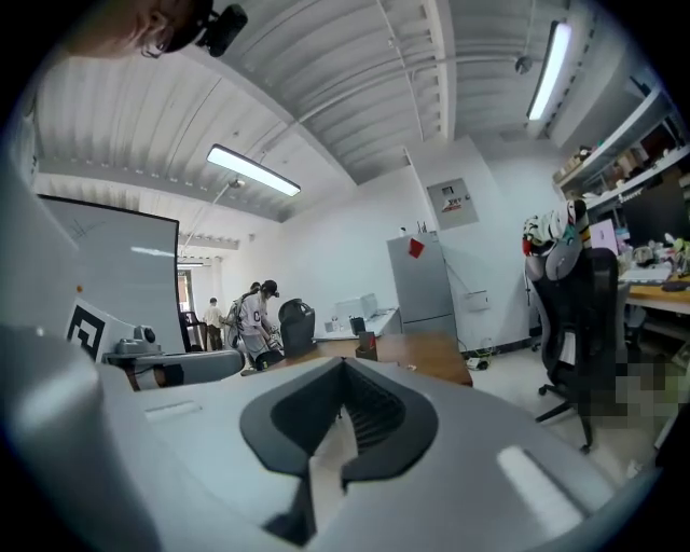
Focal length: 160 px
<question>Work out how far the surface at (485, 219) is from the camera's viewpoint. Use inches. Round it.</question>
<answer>Looks like 58 in.</answer>
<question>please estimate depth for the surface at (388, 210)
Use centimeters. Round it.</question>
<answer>Roughly 213 cm from the viewpoint.</answer>
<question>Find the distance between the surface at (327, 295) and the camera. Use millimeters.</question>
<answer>Its depth is about 2521 mm.</answer>
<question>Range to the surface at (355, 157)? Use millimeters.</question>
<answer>The depth is 2050 mm.</answer>
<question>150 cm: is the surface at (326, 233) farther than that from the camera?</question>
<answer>yes</answer>
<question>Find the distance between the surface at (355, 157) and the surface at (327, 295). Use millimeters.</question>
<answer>They're about 2125 mm apart.</answer>
